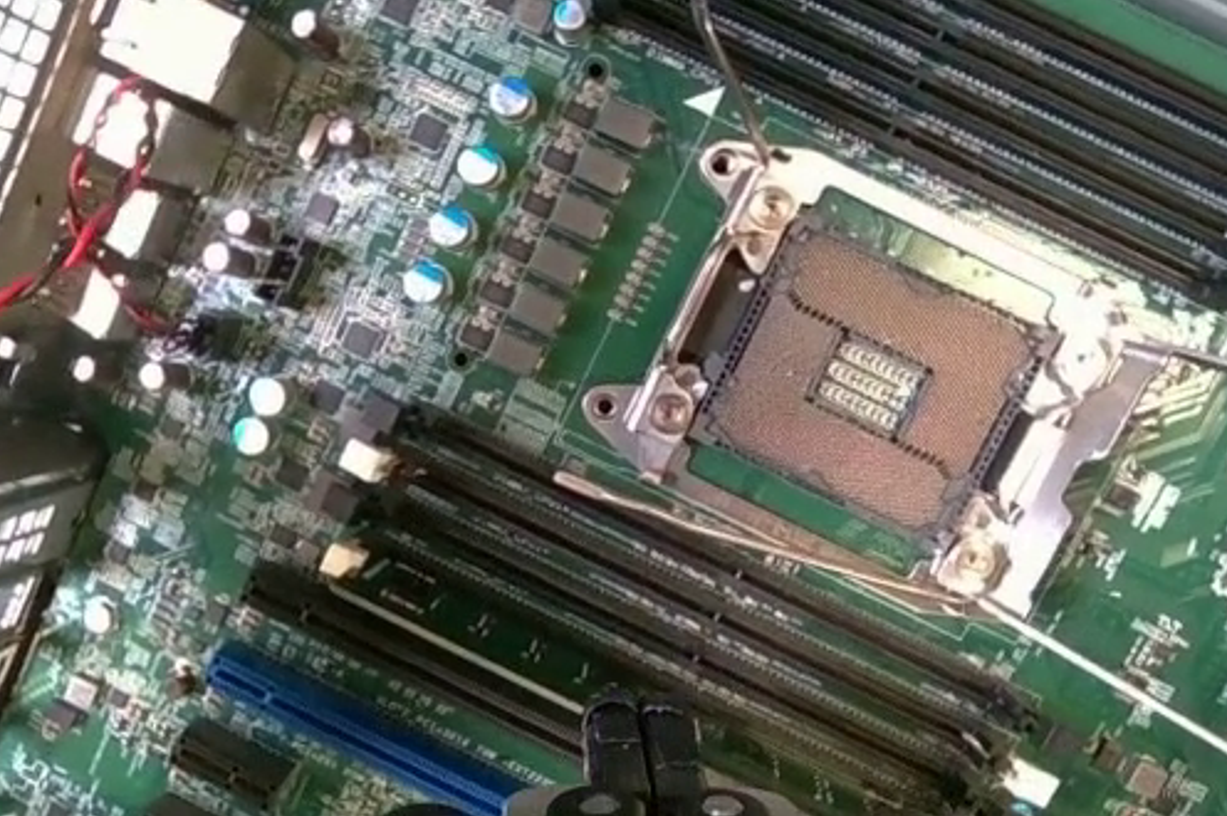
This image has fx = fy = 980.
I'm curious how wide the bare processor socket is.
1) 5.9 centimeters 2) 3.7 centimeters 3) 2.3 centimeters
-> 1
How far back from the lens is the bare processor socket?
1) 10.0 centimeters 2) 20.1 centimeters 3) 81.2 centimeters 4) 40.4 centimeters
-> 2
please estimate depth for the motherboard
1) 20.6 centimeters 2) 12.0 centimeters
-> 1
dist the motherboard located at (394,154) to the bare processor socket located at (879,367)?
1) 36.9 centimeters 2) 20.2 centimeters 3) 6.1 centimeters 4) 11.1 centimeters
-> 4
